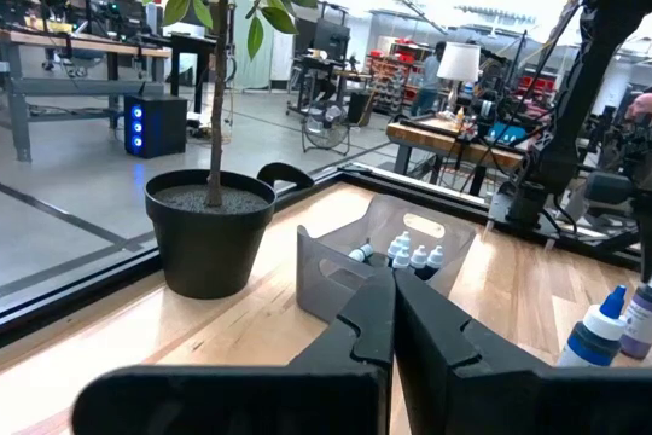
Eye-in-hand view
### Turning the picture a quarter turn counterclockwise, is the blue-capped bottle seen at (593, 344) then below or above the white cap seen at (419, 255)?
Above.

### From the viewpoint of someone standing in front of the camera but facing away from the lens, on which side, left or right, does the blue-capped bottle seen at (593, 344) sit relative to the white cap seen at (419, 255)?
Right.

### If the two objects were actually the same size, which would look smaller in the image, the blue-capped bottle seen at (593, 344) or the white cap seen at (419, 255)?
The white cap.

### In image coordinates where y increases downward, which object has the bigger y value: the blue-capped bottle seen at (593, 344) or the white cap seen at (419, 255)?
The blue-capped bottle.

